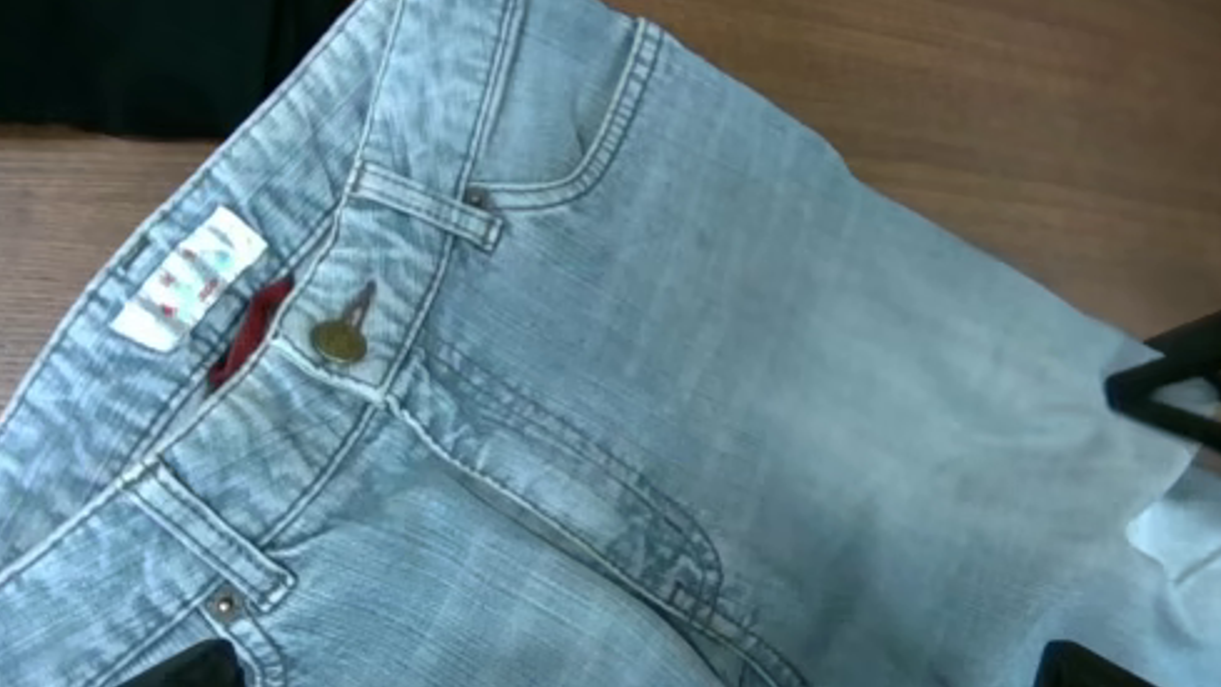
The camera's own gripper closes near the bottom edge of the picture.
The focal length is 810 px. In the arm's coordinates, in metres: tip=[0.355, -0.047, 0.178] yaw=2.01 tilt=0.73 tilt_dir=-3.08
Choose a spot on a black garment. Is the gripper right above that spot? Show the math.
Black garment: pixel (121, 38)
Where the gripper would land: (466, 611)
Error right in the image ≈ -0.111 m
Error up in the image ≈ 0.163 m
Image right, in the arm's axes = (cos(yaw), sin(yaw)) = (cos(2.01), sin(2.01)) = (-0.425, 0.905)
Image up, in the arm's axes = (-sin(yaw), cos(yaw)) = (-0.905, -0.425)
Move = error right × image right + error up × image up = -0.111 × (-0.425, 0.905) + 0.163 × (-0.905, -0.425) = (-0.100, -0.170) m
New position = tip + move = (0.355, -0.047) + (-0.100, -0.170) = (0.255, -0.217) m
Distance to move = √((-0.100)² + (-0.170)²) = 0.197 m
Lined up (within 0.02 m)? 0.197 ≥ 0.02, so no
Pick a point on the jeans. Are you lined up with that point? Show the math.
Jeans: pixel (640, 553)
Where the gripper would land: (466, 611)
Error right in the image ≈ 0.060 m
Error up in the image ≈ 0.020 m
Image right, in the arm's axes = (cos(yaw), sin(yaw)) = (cos(2.01), sin(2.01)) = (-0.425, 0.905)
Image up, in the arm's axes = (-sin(yaw), cos(yaw)) = (-0.905, -0.425)
Move = error right × image right + error up × image up = 0.060 × (-0.425, 0.905) + 0.020 × (-0.905, -0.425) = (-0.044, 0.046) m
New position = tip + move = (0.355, -0.047) + (-0.044, 0.046) = (0.311, -0.001) m
Distance to move = √((-0.044)² + 0.046²) = 0.064 m
Lined up (within 0.02 m)? 0.064 ≥ 0.02, so no
